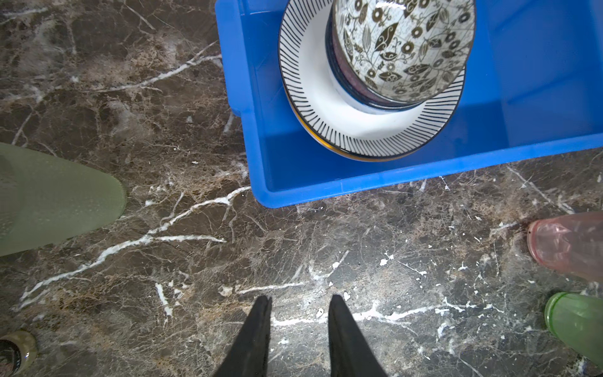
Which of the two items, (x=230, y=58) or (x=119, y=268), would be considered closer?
(x=230, y=58)

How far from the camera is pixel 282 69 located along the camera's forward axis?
207 mm

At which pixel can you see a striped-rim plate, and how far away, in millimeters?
(326, 107), 237 millimeters

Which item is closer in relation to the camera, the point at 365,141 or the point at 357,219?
the point at 365,141

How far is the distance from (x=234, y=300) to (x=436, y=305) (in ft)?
0.866

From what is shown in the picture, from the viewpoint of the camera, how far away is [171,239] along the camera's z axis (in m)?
0.254

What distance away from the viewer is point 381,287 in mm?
275

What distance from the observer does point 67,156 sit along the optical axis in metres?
0.248

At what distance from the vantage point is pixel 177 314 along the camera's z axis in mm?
251

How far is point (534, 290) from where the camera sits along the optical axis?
29.5cm

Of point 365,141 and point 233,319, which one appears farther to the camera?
point 233,319

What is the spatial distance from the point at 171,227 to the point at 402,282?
0.300 metres

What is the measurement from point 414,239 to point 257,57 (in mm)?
302

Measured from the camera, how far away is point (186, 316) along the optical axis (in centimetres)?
25.2

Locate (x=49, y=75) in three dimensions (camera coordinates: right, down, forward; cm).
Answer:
(-29.5, -12.6, 25.0)

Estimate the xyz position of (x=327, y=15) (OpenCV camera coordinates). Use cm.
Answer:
(3.2, -18.2, 23.6)

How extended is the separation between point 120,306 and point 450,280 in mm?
416

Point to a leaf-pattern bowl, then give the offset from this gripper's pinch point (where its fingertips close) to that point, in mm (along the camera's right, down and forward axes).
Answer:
[401, 49], offset (102, -179, 113)

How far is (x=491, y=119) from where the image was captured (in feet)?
0.962
